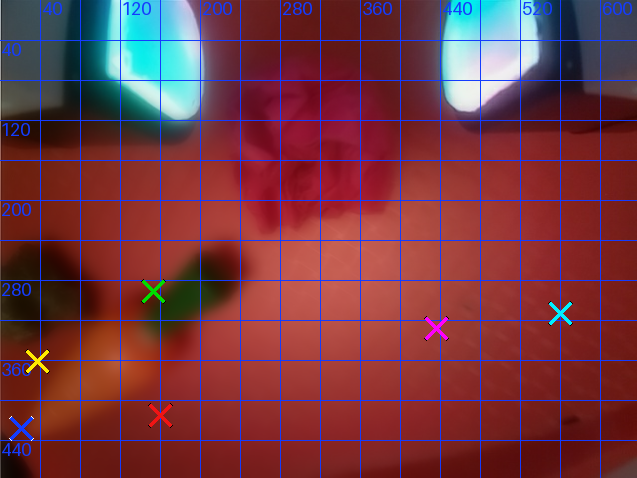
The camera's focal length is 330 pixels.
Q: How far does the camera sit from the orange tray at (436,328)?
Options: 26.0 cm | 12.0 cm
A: 12.0 cm
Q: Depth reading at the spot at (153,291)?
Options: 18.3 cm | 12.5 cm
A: 12.5 cm
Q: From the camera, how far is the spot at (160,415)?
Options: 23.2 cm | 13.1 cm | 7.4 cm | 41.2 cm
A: 13.1 cm
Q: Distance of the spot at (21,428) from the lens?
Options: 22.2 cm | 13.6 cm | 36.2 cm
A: 13.6 cm
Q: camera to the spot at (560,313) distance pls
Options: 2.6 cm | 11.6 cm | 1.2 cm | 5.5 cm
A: 11.6 cm
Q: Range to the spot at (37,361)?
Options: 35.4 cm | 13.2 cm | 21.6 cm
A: 13.2 cm
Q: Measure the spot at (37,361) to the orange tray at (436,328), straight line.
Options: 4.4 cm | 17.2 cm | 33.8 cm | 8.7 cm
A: 17.2 cm
